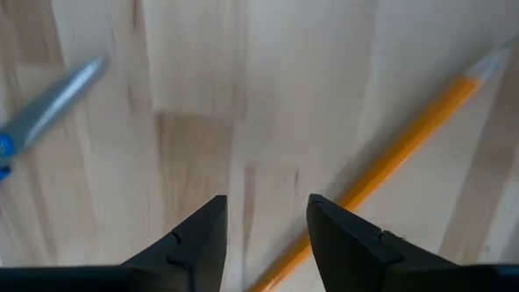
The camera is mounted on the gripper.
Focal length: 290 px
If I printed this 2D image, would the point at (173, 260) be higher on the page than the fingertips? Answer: No.
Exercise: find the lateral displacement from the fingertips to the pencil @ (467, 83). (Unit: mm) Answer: From here, 69 millimetres to the right.
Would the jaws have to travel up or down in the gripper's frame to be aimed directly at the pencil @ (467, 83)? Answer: Move the gripper up.
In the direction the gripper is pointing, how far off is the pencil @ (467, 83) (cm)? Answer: Around 0.8 centimetres forward.
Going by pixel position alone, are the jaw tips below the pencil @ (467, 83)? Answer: Yes.
